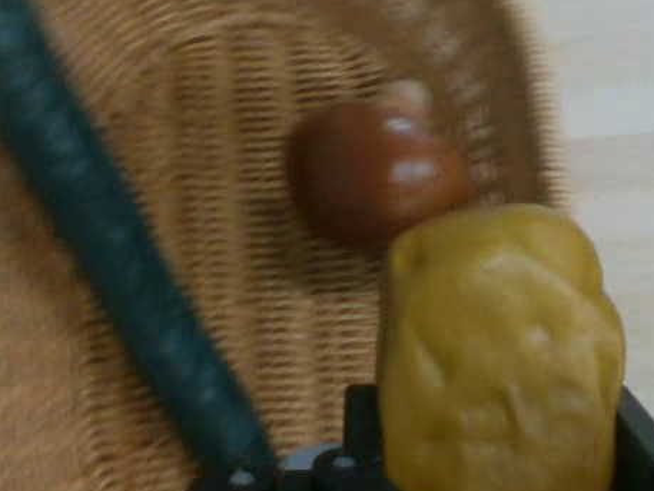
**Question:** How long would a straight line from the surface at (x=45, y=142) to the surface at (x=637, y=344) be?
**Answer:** 257 millimetres

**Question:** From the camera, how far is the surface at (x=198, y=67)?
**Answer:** 416 millimetres

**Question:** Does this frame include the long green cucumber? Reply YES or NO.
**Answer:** YES

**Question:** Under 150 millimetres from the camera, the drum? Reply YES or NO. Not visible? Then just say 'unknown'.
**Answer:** unknown

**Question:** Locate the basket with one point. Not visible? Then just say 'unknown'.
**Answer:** (x=12, y=402)

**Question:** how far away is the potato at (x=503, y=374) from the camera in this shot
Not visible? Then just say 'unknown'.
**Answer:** 147 millimetres

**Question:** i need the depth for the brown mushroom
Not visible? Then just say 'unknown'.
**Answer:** 330 millimetres

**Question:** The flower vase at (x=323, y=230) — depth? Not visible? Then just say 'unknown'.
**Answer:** unknown

